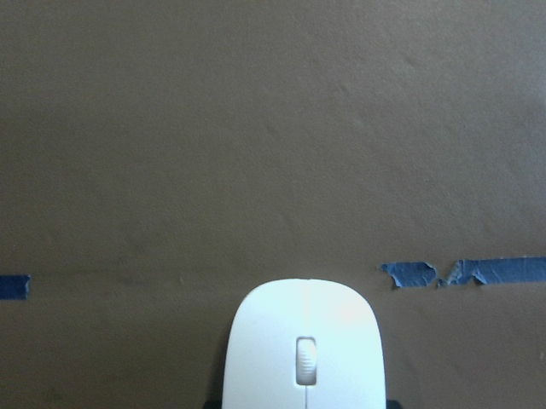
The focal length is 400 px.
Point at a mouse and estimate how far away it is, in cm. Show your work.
Location: (304, 354)
Endpoints: (228, 343), (380, 343)
Apparent size = 380 - 228 = 152 px
Real size ≈ 5.3 cm
Distance from the camera = focal length · real size / apparent size = 400 · 5.3 / 152 = 13.9 cm
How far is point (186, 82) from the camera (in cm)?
16.9
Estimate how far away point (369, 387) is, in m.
0.13
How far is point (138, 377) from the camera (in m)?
0.16
